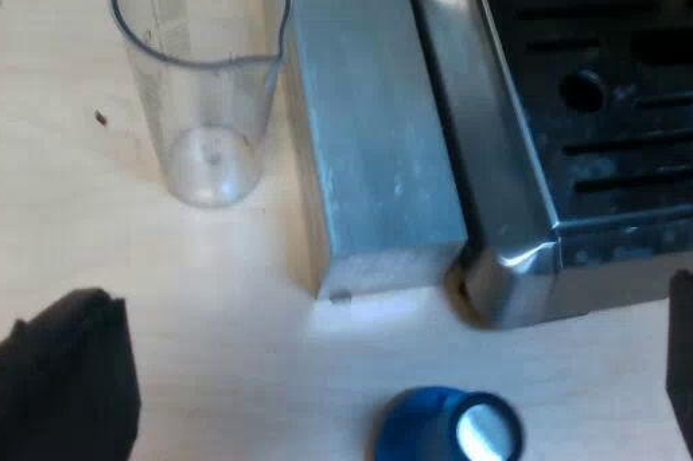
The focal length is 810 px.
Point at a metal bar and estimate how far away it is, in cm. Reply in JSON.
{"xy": [366, 112], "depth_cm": 30.7}
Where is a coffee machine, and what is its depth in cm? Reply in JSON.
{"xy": [642, 125], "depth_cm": 31.8}
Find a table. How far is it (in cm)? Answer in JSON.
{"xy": [23, 165], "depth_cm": 32.9}
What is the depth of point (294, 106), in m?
0.336
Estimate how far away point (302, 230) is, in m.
0.337
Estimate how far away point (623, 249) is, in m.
0.297
